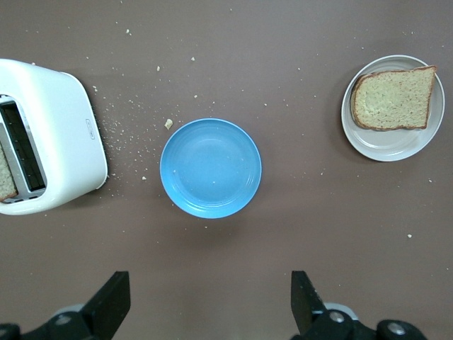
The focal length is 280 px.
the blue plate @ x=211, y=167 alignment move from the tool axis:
Left 2.6 cm, up 3.9 cm.
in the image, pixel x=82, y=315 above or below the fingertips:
Below.
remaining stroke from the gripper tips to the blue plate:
39.5 cm.
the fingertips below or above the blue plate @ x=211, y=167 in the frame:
Below.
